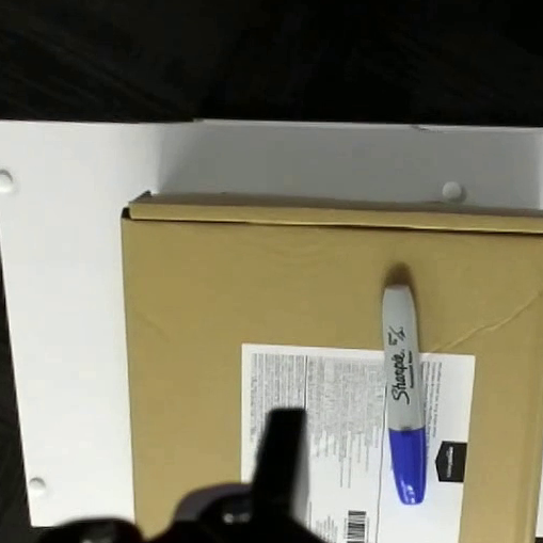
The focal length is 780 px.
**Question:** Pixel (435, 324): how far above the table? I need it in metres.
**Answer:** 0.087 metres

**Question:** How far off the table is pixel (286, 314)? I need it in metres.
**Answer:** 0.087 metres

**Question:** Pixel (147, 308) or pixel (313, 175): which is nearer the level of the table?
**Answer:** pixel (313, 175)

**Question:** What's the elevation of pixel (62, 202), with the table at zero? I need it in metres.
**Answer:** 0.000 metres

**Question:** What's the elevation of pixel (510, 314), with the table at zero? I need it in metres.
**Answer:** 0.086 metres

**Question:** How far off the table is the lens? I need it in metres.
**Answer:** 0.530 metres

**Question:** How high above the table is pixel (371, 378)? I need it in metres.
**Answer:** 0.087 metres

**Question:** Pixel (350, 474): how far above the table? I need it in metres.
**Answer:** 0.088 metres

